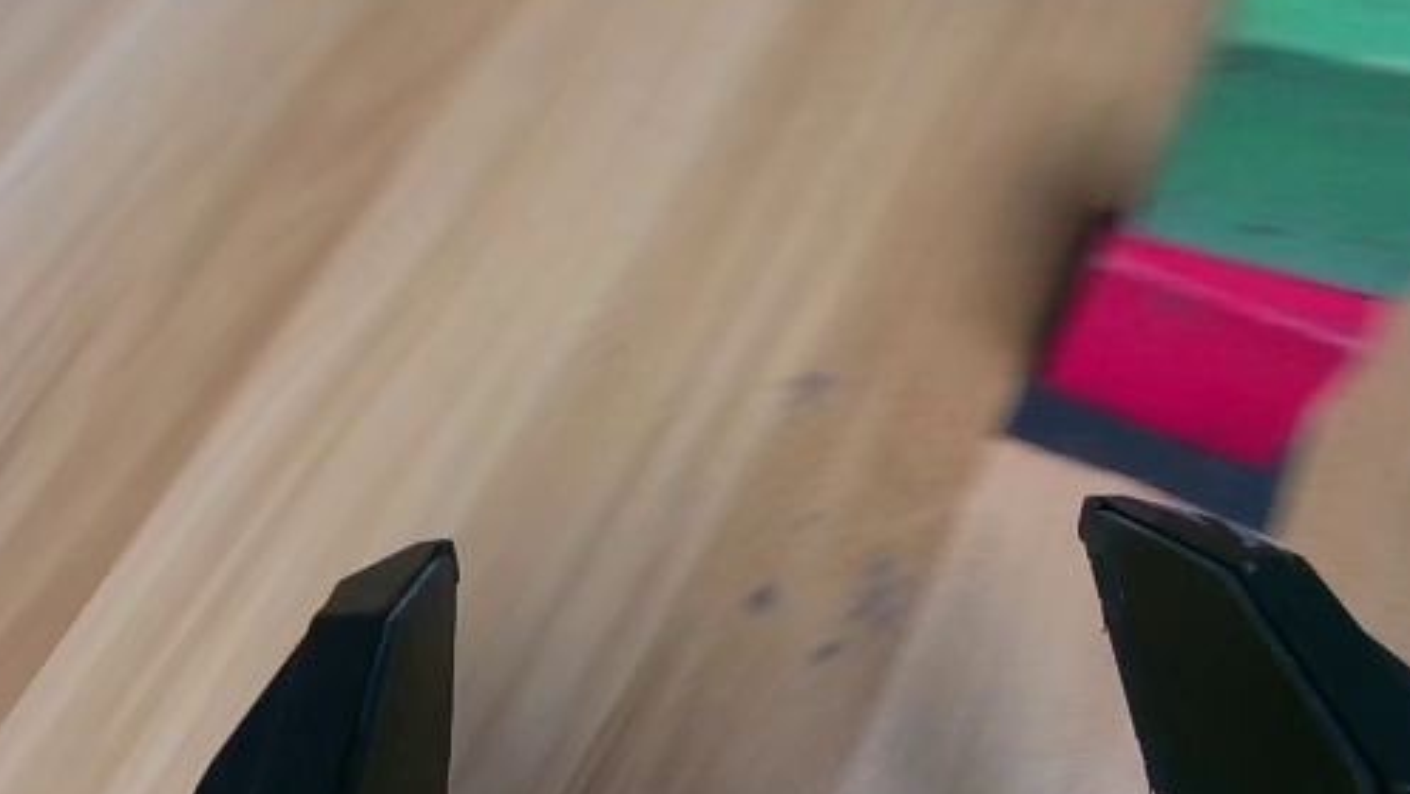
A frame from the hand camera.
- Cropping slivers off the image's lower edge, which object is lost sooner, the red block at (1212, 350) or the green block at (1363, 109)?
- the red block
- If the green block at (1363, 109) gets towed away from the middle of the image, which side goes first, left or right?
- right
